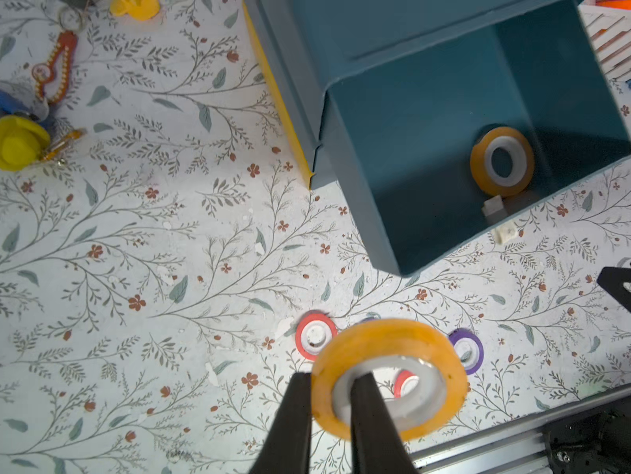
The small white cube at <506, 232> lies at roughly 38.2 cm from the camera.
